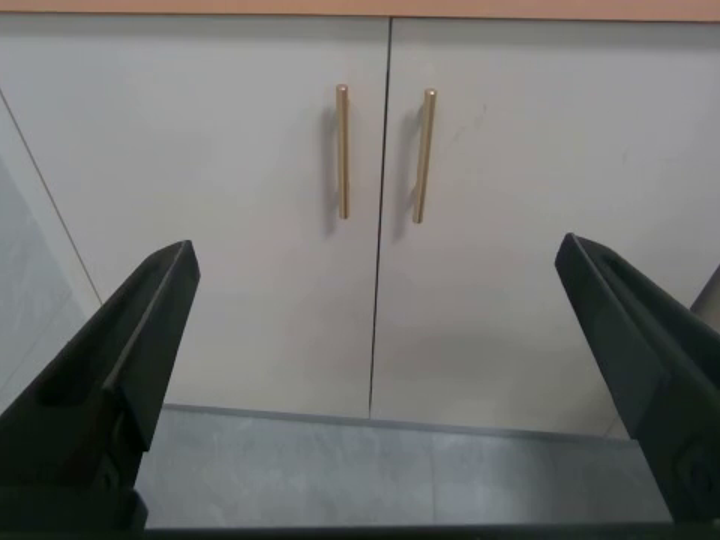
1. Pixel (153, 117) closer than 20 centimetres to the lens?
no
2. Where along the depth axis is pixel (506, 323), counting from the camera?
approx. 64.0 centimetres
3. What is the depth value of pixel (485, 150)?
approx. 47.9 centimetres
